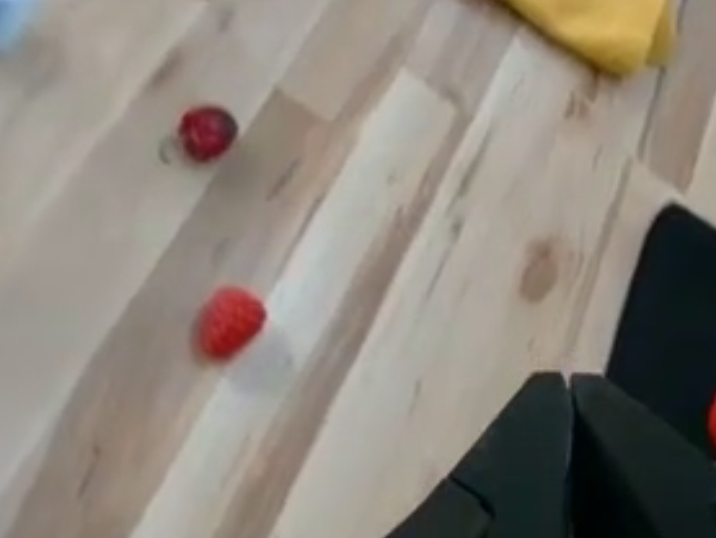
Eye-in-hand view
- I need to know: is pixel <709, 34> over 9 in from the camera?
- Yes.
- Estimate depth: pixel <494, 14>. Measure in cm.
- Roughly 45.2 cm.
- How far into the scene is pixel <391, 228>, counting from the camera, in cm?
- Roughly 38.8 cm.
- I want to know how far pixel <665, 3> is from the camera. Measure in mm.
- Roughly 483 mm.
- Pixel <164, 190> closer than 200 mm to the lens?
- No.
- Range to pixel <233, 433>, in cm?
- Roughly 33.6 cm.
